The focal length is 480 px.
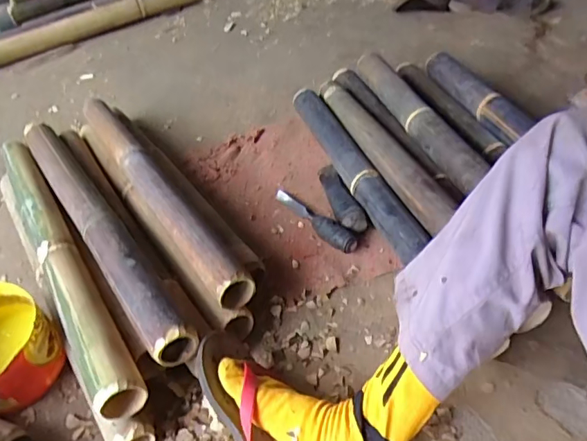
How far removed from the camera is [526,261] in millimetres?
439

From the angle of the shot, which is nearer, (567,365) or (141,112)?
(567,365)

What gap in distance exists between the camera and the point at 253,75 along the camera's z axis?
1.343 meters

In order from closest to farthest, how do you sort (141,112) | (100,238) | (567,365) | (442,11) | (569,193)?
1. (569,193)
2. (567,365)
3. (100,238)
4. (141,112)
5. (442,11)

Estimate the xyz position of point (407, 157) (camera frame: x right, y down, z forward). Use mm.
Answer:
(186, -103, 787)

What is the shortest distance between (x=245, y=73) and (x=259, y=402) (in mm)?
1022

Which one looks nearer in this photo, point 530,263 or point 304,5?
point 530,263

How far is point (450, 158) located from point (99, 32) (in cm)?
136.8

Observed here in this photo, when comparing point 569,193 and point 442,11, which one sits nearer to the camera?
point 569,193

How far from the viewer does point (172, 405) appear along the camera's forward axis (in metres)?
0.621

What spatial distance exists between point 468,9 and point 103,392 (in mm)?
1270

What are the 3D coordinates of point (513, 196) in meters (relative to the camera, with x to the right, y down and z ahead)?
(0.208, -0.023, 0.453)

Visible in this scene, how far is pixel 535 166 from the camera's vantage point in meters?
0.442

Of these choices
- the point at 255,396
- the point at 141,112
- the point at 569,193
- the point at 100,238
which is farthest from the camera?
the point at 141,112

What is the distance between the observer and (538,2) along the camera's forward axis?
119.6 cm

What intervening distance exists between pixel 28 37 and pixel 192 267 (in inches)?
50.70

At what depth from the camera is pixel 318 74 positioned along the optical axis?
1281 mm

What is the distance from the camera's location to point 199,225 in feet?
2.329

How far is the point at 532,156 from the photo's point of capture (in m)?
0.448

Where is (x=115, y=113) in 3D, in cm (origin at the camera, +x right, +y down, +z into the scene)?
(-39.2, -23.6, 106.2)

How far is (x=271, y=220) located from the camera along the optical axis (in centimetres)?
84.7

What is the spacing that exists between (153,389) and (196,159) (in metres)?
0.518

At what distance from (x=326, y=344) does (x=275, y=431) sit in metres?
0.163
